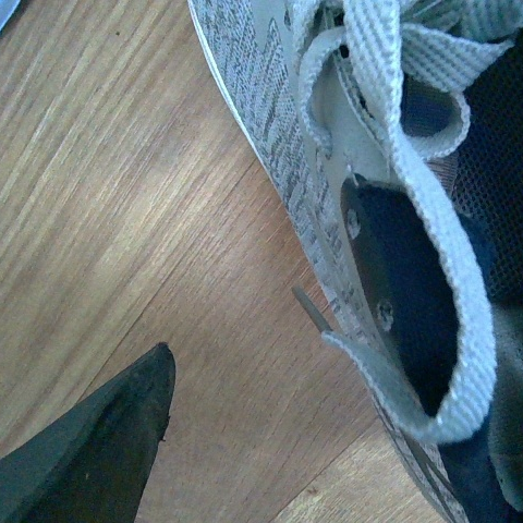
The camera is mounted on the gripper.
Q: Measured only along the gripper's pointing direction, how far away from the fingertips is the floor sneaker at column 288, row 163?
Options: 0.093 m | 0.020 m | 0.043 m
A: 0.020 m
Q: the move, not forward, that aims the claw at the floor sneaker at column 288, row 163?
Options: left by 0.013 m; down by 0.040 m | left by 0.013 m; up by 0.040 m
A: left by 0.013 m; up by 0.040 m
